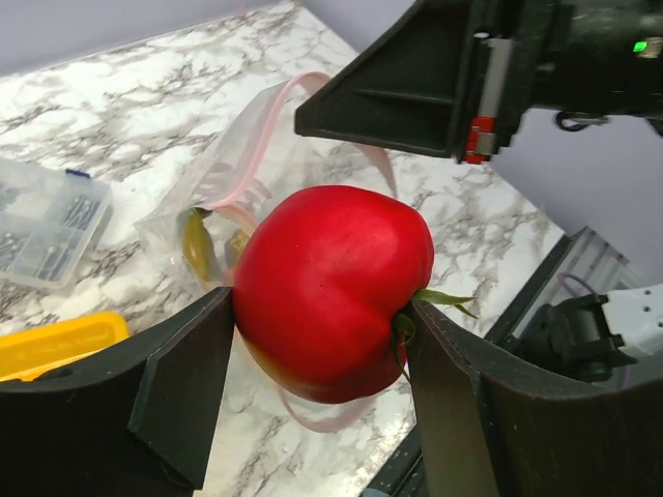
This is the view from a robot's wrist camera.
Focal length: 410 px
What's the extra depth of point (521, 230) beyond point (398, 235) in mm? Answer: 558 millimetres
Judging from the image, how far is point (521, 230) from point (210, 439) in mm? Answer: 670 millimetres
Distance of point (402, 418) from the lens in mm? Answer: 471 millimetres
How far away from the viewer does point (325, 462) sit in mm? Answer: 426 millimetres
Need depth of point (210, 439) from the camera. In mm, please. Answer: 121 millimetres
